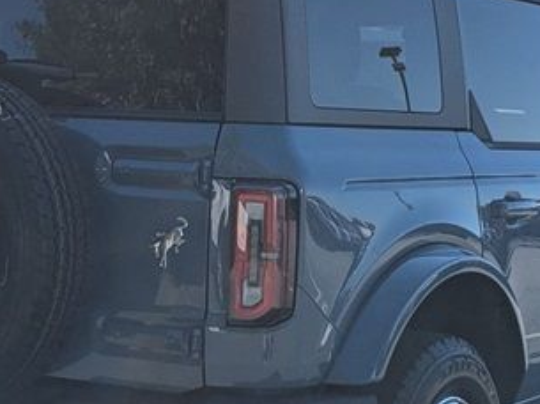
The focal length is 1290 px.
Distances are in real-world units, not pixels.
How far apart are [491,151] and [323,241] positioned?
3.77ft

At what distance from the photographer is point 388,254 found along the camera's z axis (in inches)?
146

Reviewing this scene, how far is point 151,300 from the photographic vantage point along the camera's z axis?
3.47 m

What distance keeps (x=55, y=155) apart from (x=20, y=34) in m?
0.65

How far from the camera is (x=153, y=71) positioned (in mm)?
3652

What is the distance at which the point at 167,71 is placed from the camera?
3627mm

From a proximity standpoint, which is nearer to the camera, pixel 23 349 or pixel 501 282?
pixel 23 349

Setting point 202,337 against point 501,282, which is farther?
point 501,282

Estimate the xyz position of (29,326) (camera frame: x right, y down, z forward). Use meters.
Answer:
(-0.62, 0.32, 3.32)

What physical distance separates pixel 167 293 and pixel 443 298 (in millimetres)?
1021

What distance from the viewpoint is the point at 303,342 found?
3388 millimetres

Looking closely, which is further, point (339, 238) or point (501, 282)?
point (501, 282)

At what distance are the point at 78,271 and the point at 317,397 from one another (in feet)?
2.37

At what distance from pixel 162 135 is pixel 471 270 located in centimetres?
109

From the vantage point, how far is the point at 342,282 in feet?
11.5

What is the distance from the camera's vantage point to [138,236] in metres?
3.49

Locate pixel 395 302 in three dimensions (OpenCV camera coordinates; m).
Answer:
(0.35, 0.28, 3.63)

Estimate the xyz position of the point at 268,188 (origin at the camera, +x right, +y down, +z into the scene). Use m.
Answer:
(0.00, -0.03, 3.33)

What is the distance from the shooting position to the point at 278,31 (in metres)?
3.51

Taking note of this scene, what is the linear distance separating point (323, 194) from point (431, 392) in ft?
2.40

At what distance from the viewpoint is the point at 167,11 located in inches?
144
